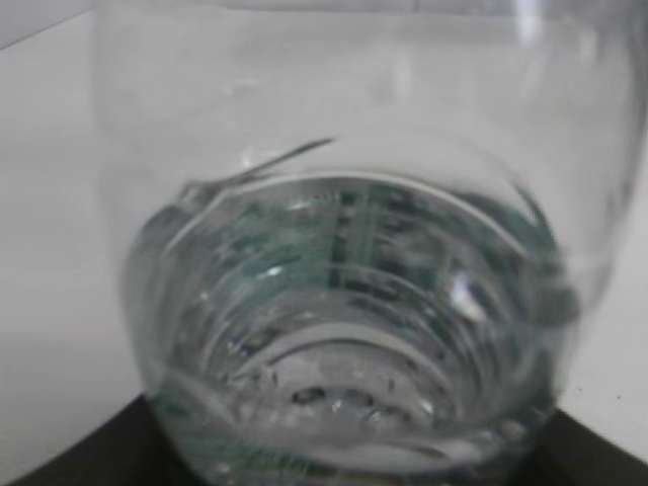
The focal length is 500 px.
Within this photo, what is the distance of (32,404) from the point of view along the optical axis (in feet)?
0.52

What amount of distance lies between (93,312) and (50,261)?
4.2 cm

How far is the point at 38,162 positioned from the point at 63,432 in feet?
0.61

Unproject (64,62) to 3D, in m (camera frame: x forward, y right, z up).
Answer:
(0.423, -0.218, 0.138)

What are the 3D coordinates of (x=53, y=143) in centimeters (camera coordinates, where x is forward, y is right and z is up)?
(30.6, -16.5, 5.1)

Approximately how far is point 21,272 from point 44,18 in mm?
380

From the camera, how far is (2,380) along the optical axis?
0.545 feet

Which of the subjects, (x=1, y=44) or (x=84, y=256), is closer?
(x=84, y=256)

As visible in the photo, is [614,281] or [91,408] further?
[614,281]

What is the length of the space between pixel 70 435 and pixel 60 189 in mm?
152

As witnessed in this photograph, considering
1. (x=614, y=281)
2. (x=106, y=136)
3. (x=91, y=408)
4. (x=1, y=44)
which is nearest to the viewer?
(x=91, y=408)

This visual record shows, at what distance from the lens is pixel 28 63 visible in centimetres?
41.8

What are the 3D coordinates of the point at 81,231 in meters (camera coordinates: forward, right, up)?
(0.235, -0.114, -0.002)

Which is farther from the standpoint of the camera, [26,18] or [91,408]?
[26,18]

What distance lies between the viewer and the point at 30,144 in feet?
1.00

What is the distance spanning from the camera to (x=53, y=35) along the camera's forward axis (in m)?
0.48

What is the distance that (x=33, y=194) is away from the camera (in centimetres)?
25.9

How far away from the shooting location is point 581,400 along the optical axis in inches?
6.36

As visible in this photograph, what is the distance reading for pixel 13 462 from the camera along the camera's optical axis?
0.14 m

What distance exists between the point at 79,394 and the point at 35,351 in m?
0.03

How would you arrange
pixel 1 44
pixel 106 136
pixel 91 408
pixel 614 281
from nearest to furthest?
pixel 91 408
pixel 614 281
pixel 106 136
pixel 1 44

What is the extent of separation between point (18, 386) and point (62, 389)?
0.01m

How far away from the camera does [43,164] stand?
28.4 centimetres
